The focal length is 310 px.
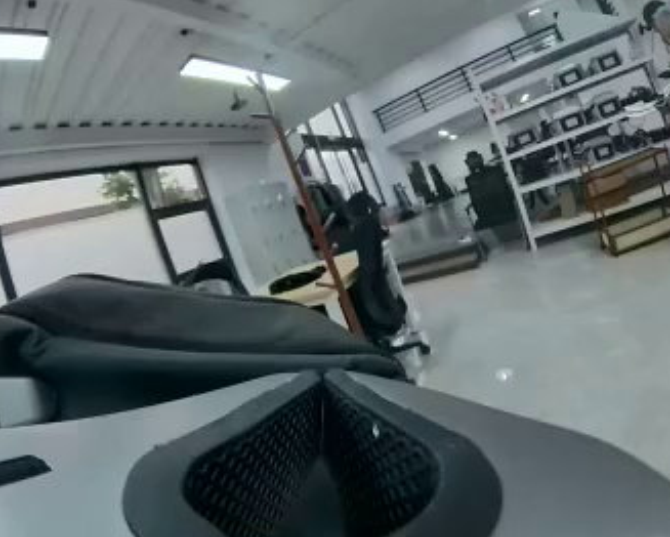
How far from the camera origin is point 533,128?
8.298 ft

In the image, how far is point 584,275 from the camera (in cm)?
189.2

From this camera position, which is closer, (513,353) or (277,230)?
(513,353)

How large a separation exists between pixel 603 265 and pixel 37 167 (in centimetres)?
481.1

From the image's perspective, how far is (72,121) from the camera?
2.12 m

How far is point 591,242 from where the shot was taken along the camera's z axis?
90.51 inches

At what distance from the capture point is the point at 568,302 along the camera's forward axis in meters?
1.71

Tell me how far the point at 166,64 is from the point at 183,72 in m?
0.54

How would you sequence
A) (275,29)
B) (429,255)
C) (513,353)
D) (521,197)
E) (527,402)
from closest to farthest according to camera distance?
(527,402) < (513,353) < (275,29) < (521,197) < (429,255)

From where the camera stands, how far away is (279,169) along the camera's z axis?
4837 millimetres

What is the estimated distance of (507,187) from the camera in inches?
117.66

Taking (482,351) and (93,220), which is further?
(93,220)

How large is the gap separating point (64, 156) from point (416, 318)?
11.906 ft

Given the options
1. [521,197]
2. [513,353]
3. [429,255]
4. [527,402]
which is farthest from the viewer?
[429,255]

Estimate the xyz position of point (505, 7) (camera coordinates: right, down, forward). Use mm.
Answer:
(1928, -2787, 2440)

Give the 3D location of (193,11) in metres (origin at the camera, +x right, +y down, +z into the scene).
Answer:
(-0.920, -1.649, 1.476)

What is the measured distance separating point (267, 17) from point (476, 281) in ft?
9.62

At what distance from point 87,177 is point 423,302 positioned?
12.005 feet

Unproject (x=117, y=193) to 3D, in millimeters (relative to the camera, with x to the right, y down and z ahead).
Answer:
(-2403, -770, 2898)

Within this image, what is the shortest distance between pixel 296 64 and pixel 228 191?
1.88 m

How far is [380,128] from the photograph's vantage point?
5313 mm

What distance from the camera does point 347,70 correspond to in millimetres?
3244
